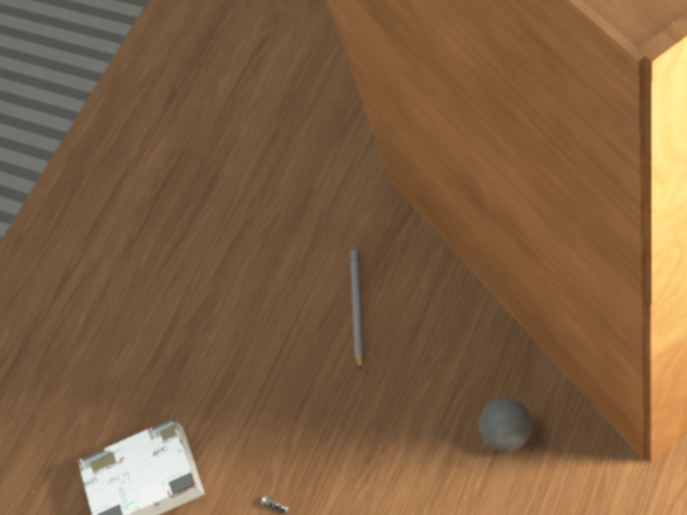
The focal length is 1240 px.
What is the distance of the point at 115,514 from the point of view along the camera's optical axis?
1.03 m

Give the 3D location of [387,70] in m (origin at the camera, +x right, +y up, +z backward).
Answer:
(0.032, 0.137, -0.906)

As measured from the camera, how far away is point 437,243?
43.90 inches

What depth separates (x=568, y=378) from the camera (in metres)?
1.03

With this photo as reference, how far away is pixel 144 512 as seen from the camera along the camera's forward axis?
3.401 ft

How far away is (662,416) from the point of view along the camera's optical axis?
90.8cm

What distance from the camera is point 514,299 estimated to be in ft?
3.34

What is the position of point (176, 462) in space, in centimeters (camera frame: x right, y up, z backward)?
(-13.9, -17.0, -103.9)

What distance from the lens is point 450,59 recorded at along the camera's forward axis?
0.76 meters

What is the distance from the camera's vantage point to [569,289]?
2.793 feet

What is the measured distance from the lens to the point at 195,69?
1.27 m

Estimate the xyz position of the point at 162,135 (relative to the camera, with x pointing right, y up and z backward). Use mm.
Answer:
(-180, 122, -1239)
